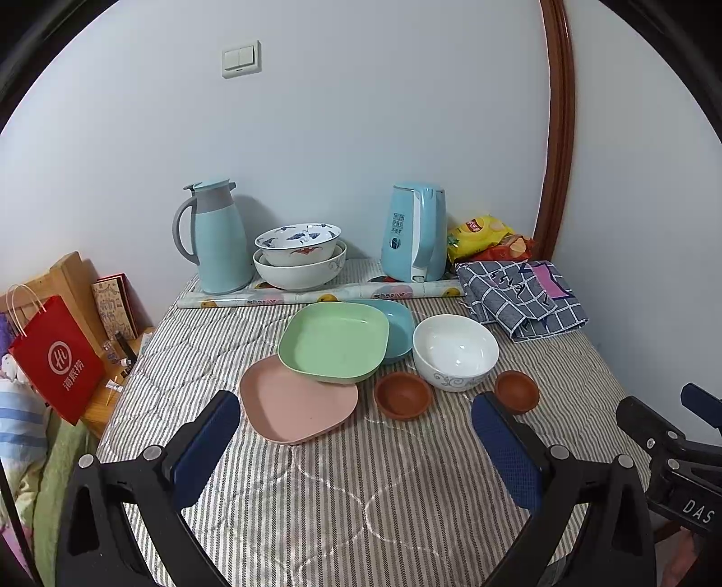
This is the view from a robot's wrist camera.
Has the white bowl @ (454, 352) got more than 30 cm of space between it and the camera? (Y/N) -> Y.
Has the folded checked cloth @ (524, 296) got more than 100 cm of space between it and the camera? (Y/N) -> N.
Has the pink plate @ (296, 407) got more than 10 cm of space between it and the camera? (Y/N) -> Y.
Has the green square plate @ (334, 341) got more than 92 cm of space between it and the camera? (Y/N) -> N.
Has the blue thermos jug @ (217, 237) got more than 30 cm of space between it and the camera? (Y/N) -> Y.
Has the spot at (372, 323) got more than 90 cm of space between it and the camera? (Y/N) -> N.
